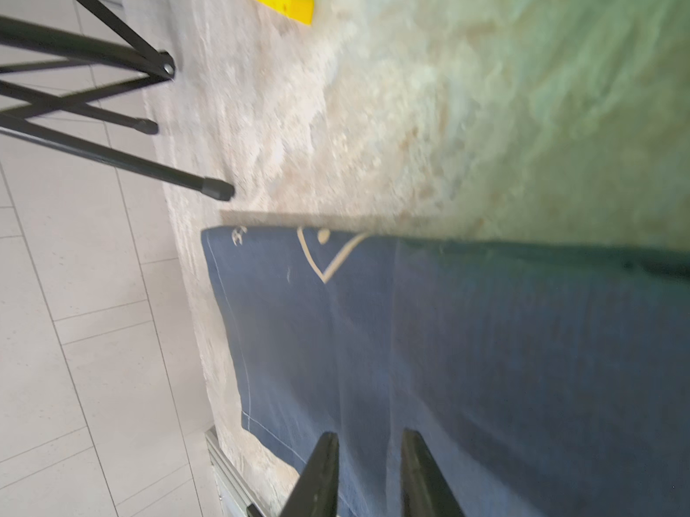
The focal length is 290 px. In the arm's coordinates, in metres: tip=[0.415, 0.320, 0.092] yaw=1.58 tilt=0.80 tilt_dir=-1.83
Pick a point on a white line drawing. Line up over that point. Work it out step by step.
White line drawing: pixel (327, 276)
Where the gripper would land: (476, 353)
Error right in the image ≈ -0.094 m
Error up in the image ≈ 0.020 m
Image right, in the arm's axes = (cos(yaw), sin(yaw)) = (cos(1.58), sin(1.58)) = (-0.009, 1.000)
Image up, in the arm's axes = (-sin(yaw), cos(yaw)) = (-1.000, -0.009)
Move = error right × image right + error up × image up = -0.094 × (-0.009, 1.000) + 0.020 × (-1.000, -0.009) = (-0.019, -0.094) m
Target = tip + move = (0.415, 0.320) + (-0.019, -0.094) = (0.396, 0.226) m
Distance to move = √((-0.019)² + (-0.094)²) = 0.096 m
Lined up before the move (within 0.02 m)? 0.096 ≥ 0.02, so no
